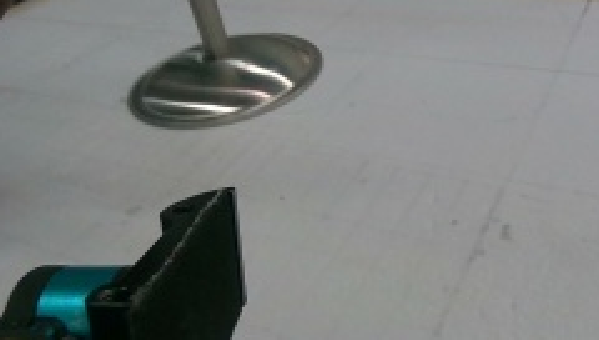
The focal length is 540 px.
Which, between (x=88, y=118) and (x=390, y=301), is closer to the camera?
(x=390, y=301)

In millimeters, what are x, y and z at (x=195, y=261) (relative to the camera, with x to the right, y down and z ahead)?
(-16, 14, 86)

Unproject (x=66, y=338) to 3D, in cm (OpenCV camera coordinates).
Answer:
(-3.0, 2.2, 7.5)

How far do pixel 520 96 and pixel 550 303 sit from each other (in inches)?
6.64

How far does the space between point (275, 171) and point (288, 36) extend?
0.188m

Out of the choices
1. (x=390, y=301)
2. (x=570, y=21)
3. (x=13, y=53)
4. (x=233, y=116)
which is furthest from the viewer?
(x=13, y=53)

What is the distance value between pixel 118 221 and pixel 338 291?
13.8cm

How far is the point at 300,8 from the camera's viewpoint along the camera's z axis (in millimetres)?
530

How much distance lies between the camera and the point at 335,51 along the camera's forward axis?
1.432 ft

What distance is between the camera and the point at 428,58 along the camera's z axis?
0.397 meters

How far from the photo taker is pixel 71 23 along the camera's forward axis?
23.84 inches

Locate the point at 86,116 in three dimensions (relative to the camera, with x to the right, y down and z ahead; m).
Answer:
(-0.152, -0.038, 0.423)

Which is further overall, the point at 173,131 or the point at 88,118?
the point at 88,118

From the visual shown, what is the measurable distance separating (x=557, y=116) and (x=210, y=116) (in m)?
0.224

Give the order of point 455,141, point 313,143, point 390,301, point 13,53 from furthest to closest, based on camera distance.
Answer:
1. point 13,53
2. point 313,143
3. point 455,141
4. point 390,301

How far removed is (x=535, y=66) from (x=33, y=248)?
325mm

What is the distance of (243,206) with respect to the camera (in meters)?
0.299

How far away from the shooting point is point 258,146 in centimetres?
34.4

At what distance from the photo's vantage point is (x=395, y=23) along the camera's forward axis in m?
0.462

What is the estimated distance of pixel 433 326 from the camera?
0.688ft

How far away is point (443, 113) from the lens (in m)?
0.333

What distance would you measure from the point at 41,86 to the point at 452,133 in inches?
13.69
